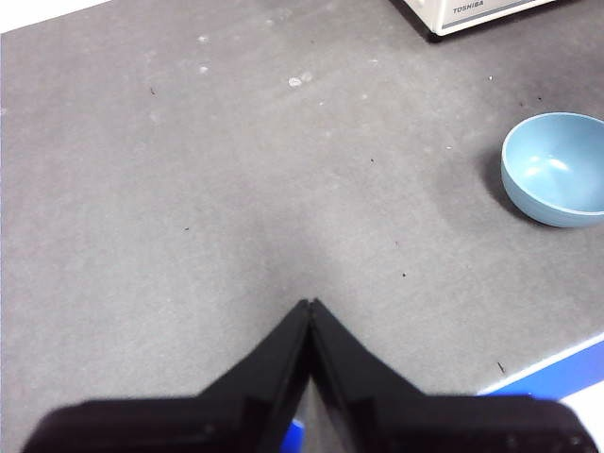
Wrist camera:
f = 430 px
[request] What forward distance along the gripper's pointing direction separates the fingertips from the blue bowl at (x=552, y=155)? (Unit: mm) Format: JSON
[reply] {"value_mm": 337}
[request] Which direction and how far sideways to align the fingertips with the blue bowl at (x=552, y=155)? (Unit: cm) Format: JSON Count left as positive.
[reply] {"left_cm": -24.9}
